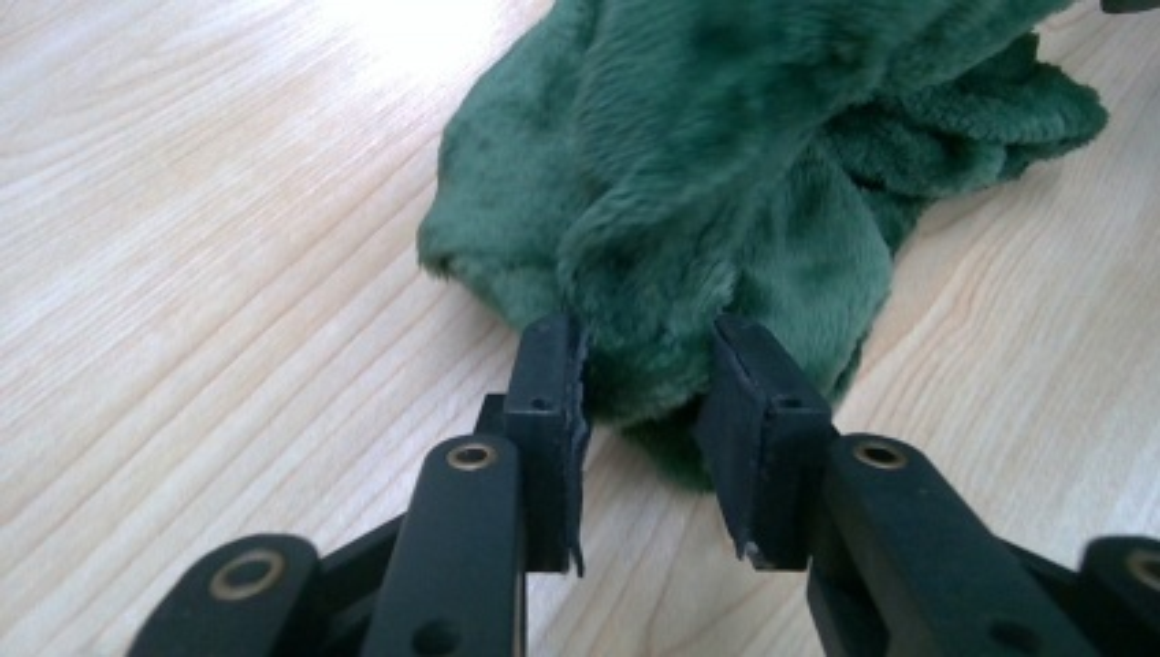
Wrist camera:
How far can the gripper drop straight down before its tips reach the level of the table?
The drop is 3.2 cm.
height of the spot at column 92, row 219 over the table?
It's 0.0 cm up.
